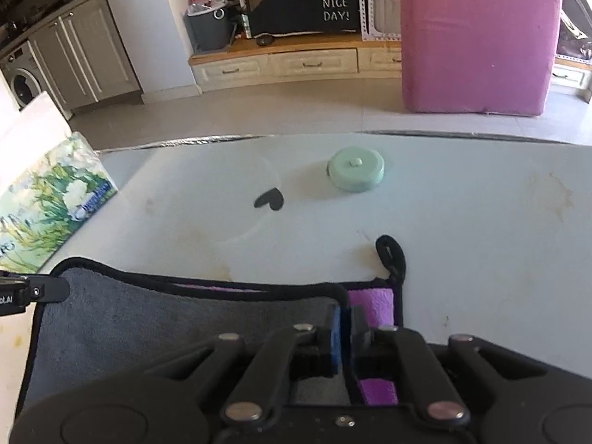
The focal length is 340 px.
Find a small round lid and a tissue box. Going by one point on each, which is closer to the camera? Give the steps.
Small round lid: at (354, 168), depth ≈ 30.1 cm
Tissue box: at (66, 187), depth ≈ 26.5 cm
Comparison: 26.5 < 30.1
Closer: tissue box
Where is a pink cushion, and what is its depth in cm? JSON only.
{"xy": [479, 30], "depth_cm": 124.2}
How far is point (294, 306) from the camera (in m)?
0.230
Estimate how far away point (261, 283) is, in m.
0.246
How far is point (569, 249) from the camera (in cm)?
24.7
